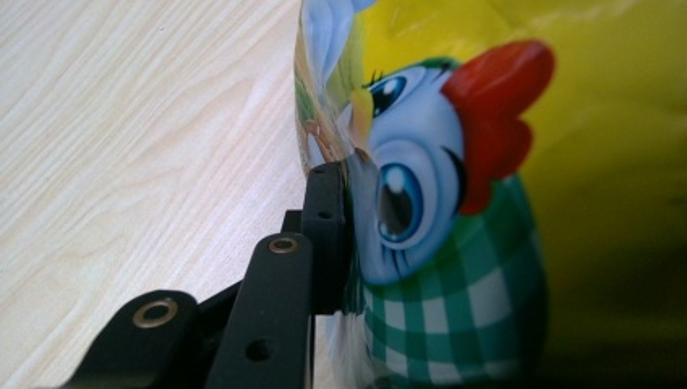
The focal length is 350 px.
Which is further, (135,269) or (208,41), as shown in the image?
(208,41)

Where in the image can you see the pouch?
[519, 211]

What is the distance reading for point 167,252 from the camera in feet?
0.498

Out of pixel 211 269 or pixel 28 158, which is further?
pixel 28 158

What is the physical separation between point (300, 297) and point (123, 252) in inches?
5.09

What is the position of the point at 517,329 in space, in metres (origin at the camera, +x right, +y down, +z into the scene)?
(0.024, 0.019, 0.048)

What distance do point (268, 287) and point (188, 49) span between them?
17.3cm

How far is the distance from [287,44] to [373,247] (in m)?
0.145

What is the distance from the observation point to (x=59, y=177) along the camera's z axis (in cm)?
17.6

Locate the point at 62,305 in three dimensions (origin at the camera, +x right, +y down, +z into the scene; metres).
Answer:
(-0.122, 0.049, 0.152)

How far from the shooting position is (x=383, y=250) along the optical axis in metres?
0.064

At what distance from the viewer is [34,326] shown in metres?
0.151

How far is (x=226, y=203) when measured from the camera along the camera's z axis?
15.5 cm

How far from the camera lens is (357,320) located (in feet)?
0.257

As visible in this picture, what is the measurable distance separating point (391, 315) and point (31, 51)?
0.890 ft

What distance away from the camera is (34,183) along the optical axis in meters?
0.177

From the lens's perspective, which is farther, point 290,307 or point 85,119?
point 85,119

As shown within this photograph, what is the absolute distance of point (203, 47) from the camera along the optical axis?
189mm
